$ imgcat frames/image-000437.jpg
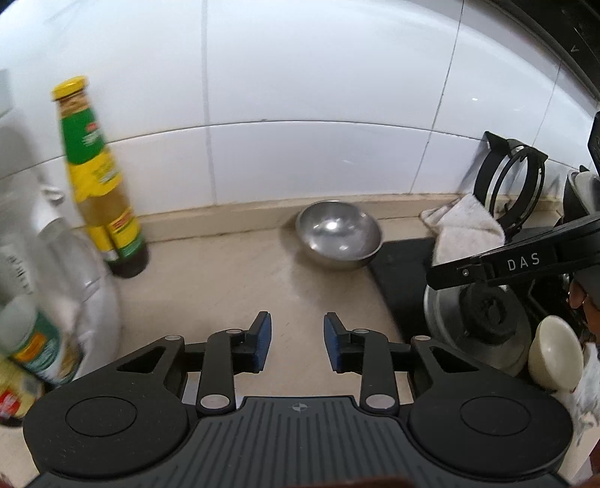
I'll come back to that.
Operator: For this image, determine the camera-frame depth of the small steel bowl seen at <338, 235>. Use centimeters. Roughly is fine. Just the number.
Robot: 40
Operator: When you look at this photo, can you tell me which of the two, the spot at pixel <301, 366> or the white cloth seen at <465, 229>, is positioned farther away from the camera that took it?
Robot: white cloth seen at <465, 229>
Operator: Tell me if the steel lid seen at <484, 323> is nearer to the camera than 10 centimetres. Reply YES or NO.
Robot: NO
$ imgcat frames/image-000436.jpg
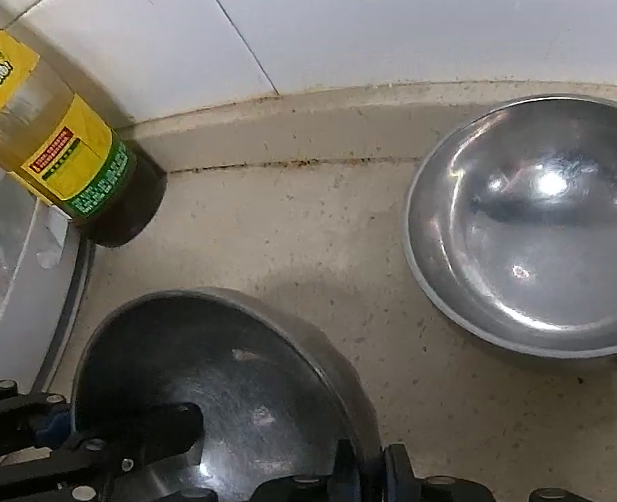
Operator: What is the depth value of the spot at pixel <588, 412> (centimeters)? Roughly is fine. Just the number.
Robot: 16
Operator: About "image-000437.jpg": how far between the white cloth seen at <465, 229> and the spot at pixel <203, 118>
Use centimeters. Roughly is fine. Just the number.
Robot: 44
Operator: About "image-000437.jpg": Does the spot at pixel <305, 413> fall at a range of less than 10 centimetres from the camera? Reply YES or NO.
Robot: YES
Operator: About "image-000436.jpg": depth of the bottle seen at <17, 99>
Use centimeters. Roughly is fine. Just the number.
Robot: 26
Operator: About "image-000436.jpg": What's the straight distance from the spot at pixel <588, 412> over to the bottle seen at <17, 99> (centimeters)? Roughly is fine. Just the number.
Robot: 33
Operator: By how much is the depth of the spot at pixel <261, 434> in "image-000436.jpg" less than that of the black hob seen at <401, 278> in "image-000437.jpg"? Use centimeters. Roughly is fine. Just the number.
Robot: 21
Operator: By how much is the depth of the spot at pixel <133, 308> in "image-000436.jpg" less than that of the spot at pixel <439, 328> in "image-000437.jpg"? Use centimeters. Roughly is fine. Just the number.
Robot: 18
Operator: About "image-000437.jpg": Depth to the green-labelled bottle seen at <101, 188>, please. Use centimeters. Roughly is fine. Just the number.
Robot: 24
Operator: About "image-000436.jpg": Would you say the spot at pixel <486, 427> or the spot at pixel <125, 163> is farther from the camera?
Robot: spot at pixel <125, 163>
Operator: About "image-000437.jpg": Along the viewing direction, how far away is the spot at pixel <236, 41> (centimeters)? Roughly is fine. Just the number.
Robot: 23
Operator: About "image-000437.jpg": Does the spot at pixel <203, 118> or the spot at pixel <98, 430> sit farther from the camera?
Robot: spot at pixel <203, 118>
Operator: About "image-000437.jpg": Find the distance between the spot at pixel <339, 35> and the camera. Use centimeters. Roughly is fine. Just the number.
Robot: 25
